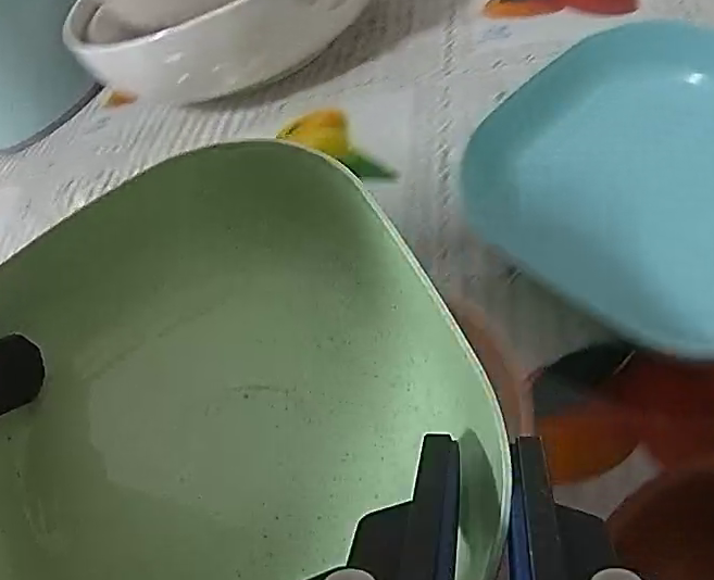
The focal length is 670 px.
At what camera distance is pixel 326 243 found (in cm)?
16.4

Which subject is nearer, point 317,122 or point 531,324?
point 531,324

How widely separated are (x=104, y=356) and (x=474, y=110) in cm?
18.7

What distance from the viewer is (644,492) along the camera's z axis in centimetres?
14.8

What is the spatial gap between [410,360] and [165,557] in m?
0.07

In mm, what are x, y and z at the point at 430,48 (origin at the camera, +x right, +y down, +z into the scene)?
(34, -121, 320)

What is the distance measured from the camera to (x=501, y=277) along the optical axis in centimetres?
22.9

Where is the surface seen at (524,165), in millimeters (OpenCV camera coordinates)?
(62, -47, 242)

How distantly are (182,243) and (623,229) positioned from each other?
145 mm

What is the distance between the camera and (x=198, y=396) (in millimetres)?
162

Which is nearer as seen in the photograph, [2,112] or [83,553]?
[83,553]

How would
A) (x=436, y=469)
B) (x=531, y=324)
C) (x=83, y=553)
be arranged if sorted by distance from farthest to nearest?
(x=531, y=324) → (x=83, y=553) → (x=436, y=469)

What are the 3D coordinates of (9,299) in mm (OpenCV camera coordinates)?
(-99, 3, 170)

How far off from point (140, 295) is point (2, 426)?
55mm

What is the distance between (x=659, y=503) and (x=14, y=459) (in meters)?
0.17

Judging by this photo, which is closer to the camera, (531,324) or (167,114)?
(531,324)

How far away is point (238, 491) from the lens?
147 mm

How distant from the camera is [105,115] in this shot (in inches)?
15.50

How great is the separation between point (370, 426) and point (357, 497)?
0.051ft

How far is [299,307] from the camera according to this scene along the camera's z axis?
0.16 meters

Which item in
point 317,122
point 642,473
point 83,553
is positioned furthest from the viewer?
point 317,122

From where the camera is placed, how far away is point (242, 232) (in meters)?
0.17

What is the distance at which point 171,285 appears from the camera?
0.18 m
